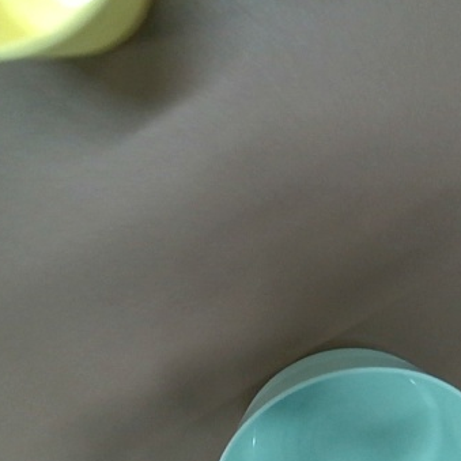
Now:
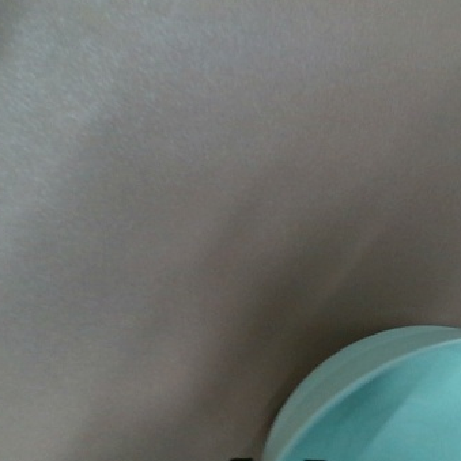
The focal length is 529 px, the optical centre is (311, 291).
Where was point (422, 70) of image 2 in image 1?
[456, 184]
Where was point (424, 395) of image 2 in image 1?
[378, 393]
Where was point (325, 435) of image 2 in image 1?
[302, 395]
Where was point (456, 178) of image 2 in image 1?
[452, 260]
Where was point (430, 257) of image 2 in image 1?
[416, 304]
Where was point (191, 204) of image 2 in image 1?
[278, 213]
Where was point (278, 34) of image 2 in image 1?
[375, 130]
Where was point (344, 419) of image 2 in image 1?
[319, 389]
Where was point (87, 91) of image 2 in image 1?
[244, 122]
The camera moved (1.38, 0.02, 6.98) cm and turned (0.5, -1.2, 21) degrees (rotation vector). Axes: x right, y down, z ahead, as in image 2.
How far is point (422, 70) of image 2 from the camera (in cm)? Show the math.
Same point in image 1: (456, 184)
Lens distortion: small
With the camera's turn undone = (456, 184) rotated by (-0.5, 1.2, -21) degrees = (420, 141)
Shift in y = 141 - 70 = 71 px
Pixels from centre = 141 - 291 = -150 px
Depth = (focal length × move down - pixels from centre × move ahead) / shift = (529 × 0.02 - (-150) × 6.98) / 71 = (10.58 - (-1047)) / 71 = 1057.58 / 71 = 14.9 cm
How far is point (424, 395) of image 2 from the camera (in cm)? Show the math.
Same point in image 1: (378, 393)
Lens distortion: small
With the camera's turn undone = (378, 393) rotated by (-0.5, 1.2, -21) degrees = (422, 365)
Shift in y = 365 - 395 = -30 px
Pixels from centre = 365 - 291 = 74 px
Depth = (focal length × move down - pixels from centre × move ahead) / shift = (529 × 0.02 - 74 × 6.98) / (-30) = (10.58 - 516.52) / (-30) = -505.94 / (-30) = 16.9 cm
